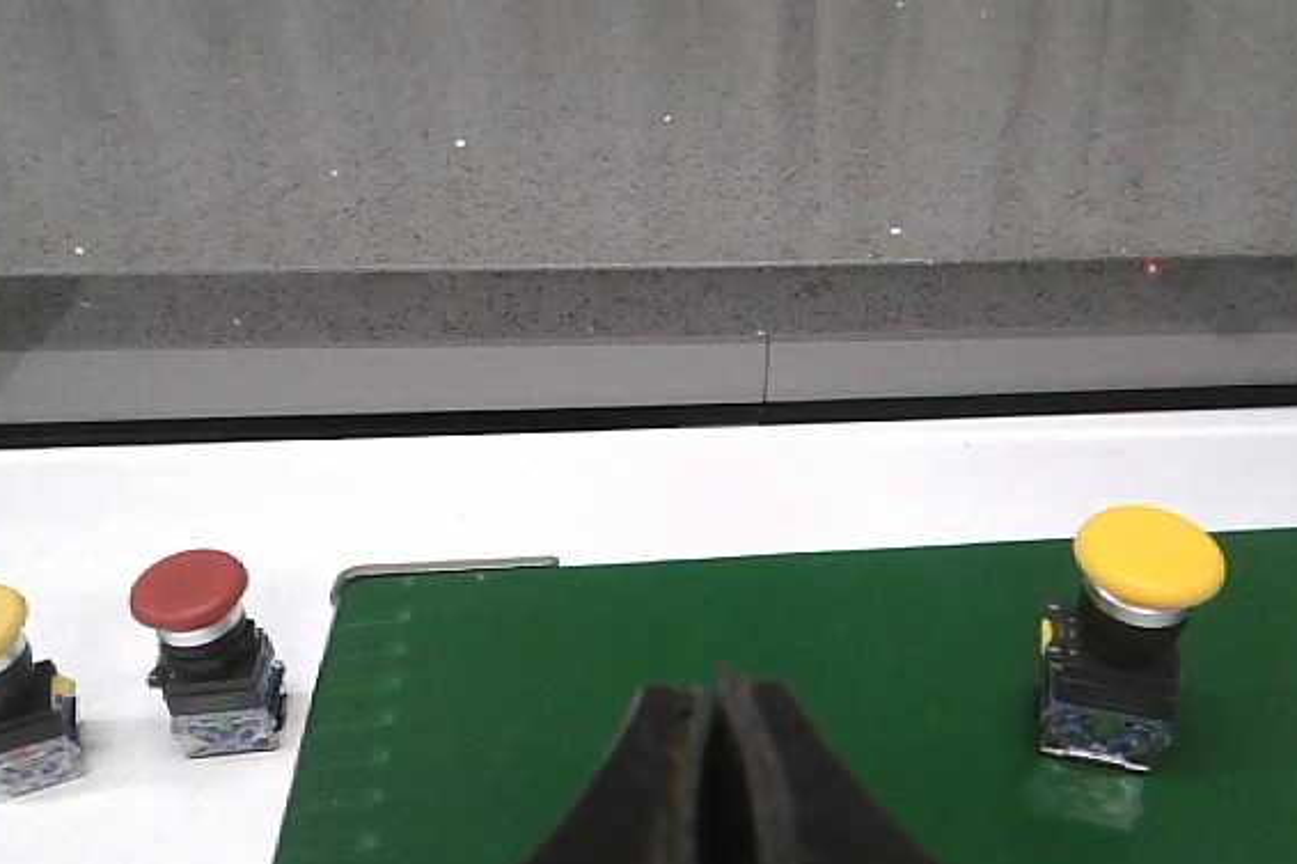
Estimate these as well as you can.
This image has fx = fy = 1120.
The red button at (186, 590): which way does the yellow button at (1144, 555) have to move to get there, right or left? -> Left.
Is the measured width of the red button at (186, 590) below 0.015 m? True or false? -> False.
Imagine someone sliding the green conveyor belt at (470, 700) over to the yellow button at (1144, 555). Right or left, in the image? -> Right.
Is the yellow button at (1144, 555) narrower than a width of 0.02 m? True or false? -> False.
